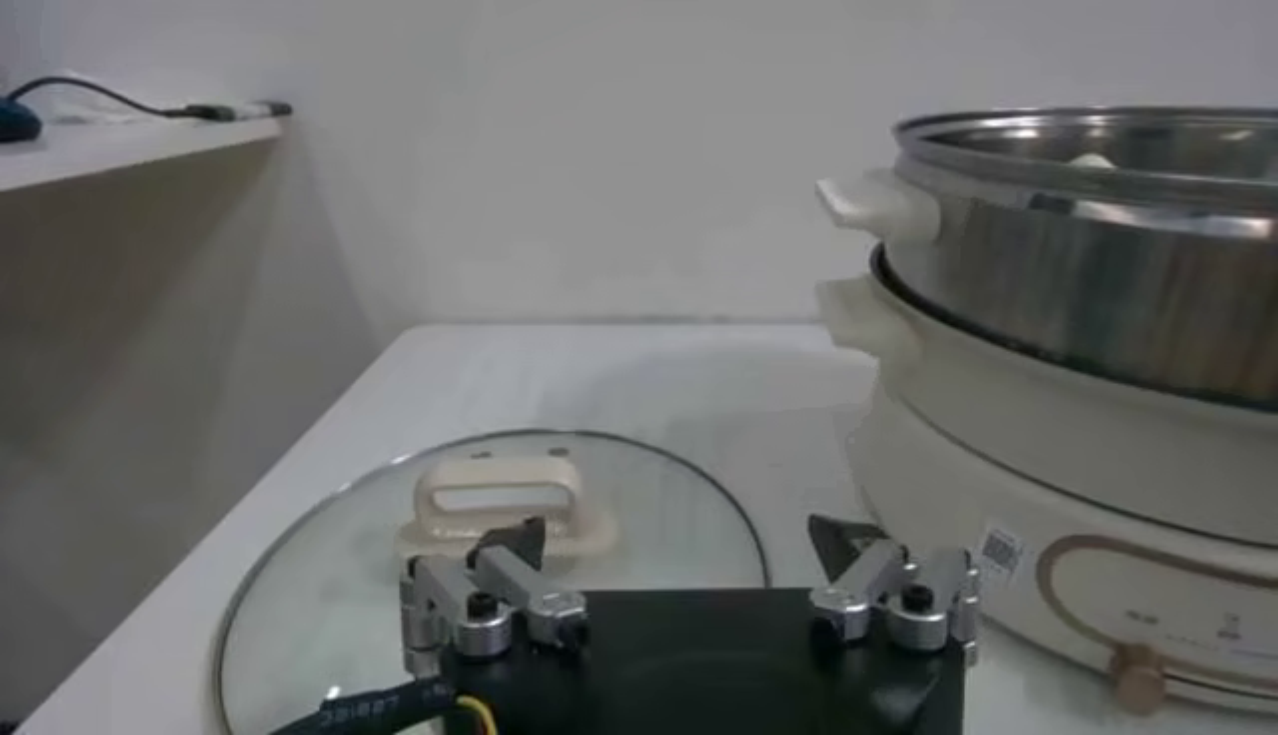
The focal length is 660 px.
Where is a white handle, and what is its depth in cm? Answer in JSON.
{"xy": [875, 204], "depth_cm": 29.7}
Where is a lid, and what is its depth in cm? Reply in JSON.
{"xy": [308, 642], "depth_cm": 31.9}
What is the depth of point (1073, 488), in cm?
26.8
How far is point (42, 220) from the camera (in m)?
0.648
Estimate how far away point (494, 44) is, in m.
0.578
